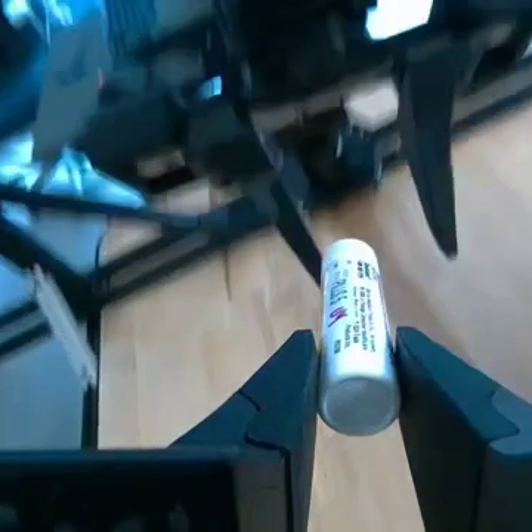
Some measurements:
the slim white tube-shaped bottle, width 16mm
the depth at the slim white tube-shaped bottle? 98mm
